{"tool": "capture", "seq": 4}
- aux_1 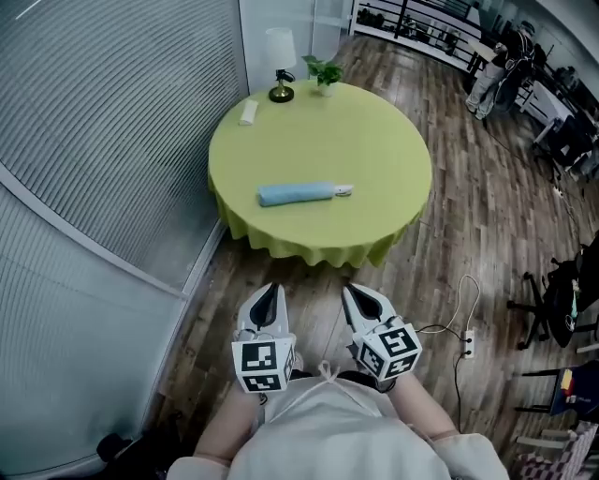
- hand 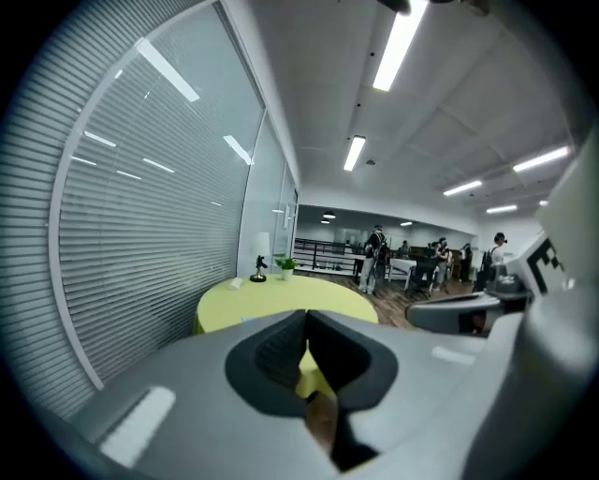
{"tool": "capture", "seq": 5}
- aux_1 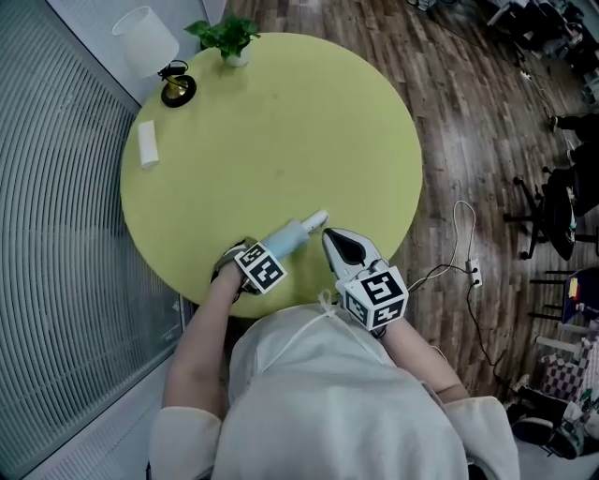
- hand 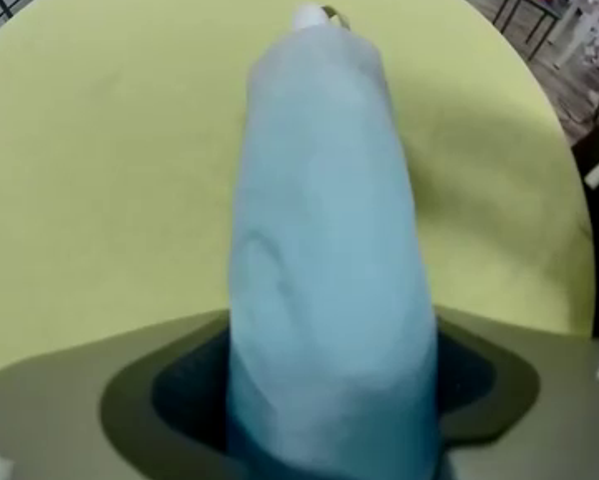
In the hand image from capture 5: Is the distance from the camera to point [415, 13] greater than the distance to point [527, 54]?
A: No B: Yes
A
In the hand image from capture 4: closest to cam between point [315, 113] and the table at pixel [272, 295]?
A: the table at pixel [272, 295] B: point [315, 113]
A
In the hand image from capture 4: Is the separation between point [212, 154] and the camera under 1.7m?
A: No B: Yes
B
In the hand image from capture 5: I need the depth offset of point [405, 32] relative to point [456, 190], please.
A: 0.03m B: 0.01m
A
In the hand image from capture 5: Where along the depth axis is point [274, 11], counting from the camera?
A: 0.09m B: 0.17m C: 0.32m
B
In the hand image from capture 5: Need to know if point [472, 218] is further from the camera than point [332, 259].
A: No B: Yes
B
